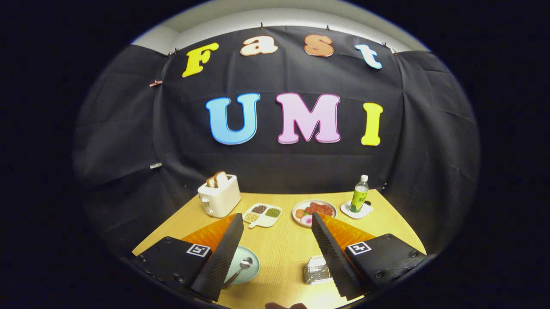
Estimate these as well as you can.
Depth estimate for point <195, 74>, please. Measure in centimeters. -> Approximately 63 cm
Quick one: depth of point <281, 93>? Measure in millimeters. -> Approximately 678 mm
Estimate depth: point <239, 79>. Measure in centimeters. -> Approximately 65 cm
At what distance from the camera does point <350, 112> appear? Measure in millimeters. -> Approximately 689 mm
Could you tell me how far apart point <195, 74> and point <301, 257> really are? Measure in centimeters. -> Approximately 123 cm
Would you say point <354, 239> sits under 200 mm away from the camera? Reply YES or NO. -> YES
